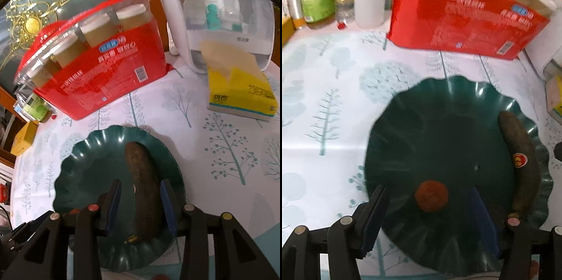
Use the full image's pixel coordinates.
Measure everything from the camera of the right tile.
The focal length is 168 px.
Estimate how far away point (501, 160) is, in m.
0.21
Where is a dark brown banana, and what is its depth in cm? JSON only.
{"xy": [523, 163], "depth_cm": 18.4}
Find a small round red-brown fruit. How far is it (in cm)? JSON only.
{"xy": [431, 196], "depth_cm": 15.0}
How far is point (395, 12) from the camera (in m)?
0.19
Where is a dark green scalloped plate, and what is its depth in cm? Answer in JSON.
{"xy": [443, 135], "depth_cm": 20.0}
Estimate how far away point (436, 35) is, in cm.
22.9
